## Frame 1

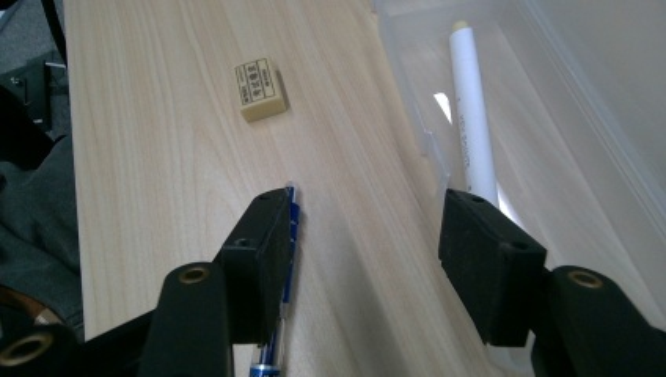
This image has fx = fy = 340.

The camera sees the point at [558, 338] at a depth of 62 mm.
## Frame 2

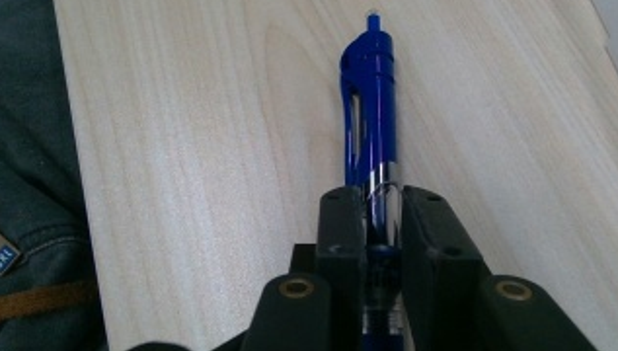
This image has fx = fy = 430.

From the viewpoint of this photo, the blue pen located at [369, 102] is 99 mm away.
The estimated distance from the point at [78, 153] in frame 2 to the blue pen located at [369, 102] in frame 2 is 90 mm.
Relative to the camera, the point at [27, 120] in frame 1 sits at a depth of 396 mm.
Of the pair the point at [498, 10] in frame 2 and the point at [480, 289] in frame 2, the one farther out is the point at [498, 10] in frame 2.
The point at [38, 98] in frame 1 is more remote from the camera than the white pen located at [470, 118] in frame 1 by 942 mm.
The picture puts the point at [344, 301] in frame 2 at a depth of 70 mm.
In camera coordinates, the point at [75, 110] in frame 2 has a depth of 137 mm.
